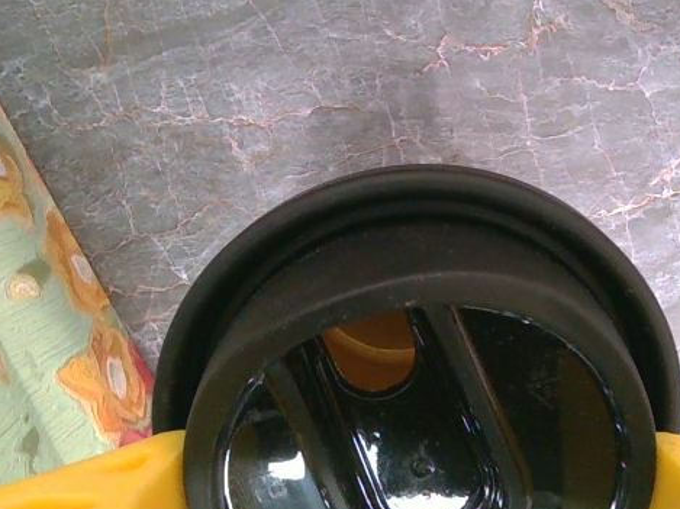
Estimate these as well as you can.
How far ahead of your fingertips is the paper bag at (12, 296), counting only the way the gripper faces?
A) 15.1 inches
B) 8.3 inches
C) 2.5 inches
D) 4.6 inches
C)
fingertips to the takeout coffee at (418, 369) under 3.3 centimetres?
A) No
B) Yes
B)
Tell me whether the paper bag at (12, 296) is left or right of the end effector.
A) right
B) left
B)
